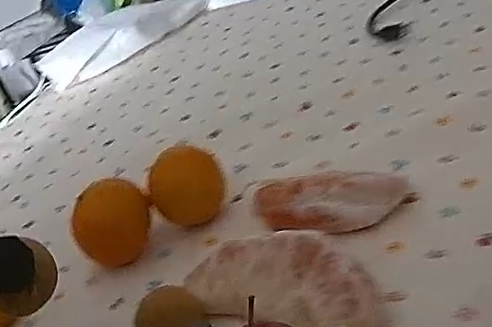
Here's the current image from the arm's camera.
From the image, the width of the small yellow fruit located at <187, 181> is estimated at 4 centimetres.
